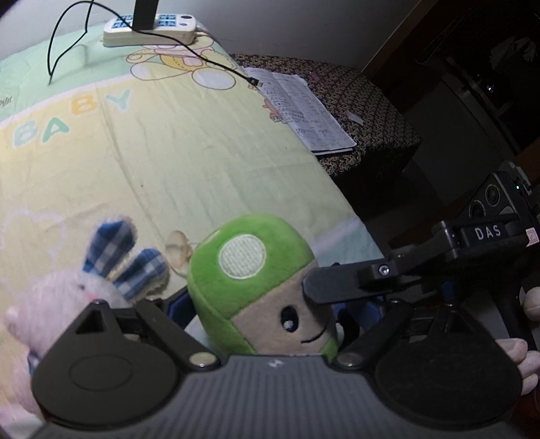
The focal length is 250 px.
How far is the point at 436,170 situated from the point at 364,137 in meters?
1.873

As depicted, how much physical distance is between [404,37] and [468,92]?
128.4 centimetres

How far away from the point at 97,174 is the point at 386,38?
48.85 inches

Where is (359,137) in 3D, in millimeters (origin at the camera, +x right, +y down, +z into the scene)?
(222, -236, 630)

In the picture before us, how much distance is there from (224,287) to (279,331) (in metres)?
0.032

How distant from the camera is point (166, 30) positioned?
0.917ft

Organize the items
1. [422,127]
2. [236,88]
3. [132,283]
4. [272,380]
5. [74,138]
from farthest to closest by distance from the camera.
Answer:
1. [422,127]
2. [236,88]
3. [74,138]
4. [132,283]
5. [272,380]

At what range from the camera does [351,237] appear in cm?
27.4

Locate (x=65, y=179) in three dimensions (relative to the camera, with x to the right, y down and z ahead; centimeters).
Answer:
(-19.5, -4.1, 16.5)

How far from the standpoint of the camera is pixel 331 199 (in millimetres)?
288

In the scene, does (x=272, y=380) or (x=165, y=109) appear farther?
(x=165, y=109)

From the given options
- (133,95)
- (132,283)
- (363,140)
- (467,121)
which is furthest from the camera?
(467,121)

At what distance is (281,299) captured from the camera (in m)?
0.106

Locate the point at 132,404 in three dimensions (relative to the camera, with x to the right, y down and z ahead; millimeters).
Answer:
(-33, 41, 38)

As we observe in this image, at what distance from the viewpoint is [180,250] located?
190mm

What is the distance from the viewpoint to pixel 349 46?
0.805 meters

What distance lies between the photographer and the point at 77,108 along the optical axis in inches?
7.77

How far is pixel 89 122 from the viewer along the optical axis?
198mm

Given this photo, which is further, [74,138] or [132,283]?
[74,138]

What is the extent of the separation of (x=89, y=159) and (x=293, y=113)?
444mm

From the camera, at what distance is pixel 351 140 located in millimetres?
578

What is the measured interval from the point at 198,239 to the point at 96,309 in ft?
0.420
